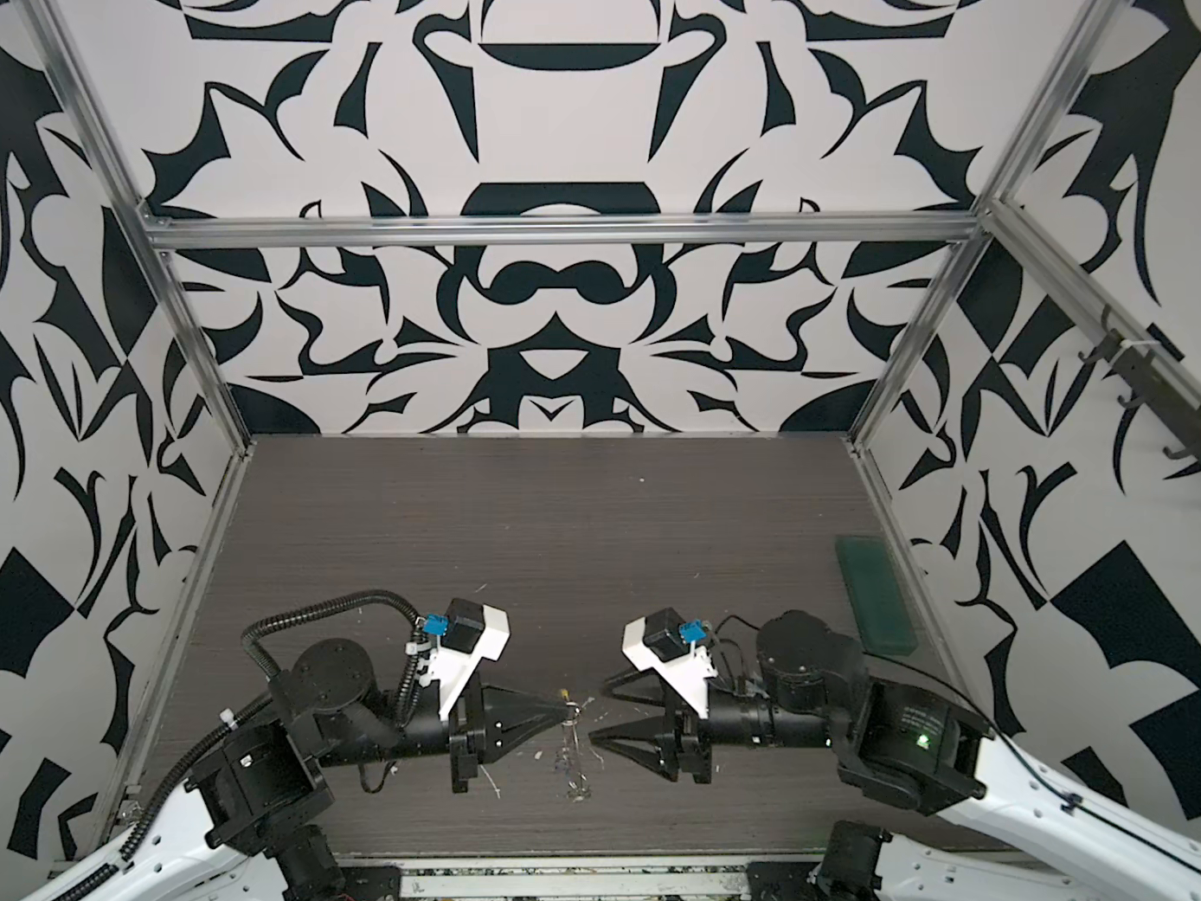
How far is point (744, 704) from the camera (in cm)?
53.3
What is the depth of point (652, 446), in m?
1.26
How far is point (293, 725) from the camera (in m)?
0.45
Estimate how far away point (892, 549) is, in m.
1.11
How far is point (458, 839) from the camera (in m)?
0.81
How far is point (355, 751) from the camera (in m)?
0.52
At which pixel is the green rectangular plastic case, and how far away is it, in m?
(883, 617), 0.976 m
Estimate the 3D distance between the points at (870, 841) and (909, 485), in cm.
68.0
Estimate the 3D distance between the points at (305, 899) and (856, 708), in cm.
53.9
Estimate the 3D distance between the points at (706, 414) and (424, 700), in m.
0.89
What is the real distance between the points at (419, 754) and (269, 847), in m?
0.26
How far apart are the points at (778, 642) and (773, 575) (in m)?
0.60
